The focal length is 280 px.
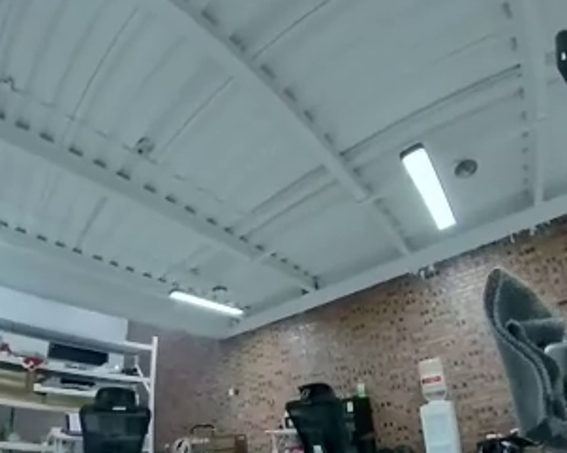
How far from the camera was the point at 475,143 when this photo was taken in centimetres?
244.5

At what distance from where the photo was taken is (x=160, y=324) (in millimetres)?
4344

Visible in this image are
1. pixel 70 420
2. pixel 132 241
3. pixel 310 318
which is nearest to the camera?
pixel 70 420

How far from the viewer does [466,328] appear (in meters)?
2.777

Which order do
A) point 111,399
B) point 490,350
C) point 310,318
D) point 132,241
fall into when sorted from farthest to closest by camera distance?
point 310,318 → point 132,241 → point 490,350 → point 111,399

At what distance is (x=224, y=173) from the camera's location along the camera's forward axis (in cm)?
274.1

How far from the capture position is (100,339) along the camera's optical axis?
2.974 meters

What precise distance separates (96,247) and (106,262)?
1.179 ft

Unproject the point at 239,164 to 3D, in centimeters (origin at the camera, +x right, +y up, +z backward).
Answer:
(-39.7, 56.6, -266.3)

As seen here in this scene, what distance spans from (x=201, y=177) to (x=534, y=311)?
281.7cm

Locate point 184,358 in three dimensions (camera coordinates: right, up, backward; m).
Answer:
(-2.073, -2.561, -5.196)

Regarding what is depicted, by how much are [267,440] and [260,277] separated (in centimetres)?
253.3

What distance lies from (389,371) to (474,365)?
103.3 cm

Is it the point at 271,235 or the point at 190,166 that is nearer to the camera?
the point at 190,166

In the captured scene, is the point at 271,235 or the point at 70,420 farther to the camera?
the point at 271,235

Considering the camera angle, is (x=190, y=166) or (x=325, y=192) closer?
(x=190, y=166)

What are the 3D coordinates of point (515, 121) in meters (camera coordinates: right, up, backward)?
(2.041, 1.107, -2.194)

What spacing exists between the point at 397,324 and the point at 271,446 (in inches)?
102.55

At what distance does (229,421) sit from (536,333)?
5038 mm

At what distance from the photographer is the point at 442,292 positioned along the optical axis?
10.402 feet

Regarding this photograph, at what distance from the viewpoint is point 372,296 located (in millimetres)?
3695

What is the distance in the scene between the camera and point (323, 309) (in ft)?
13.226

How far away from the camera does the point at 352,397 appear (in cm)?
285.9
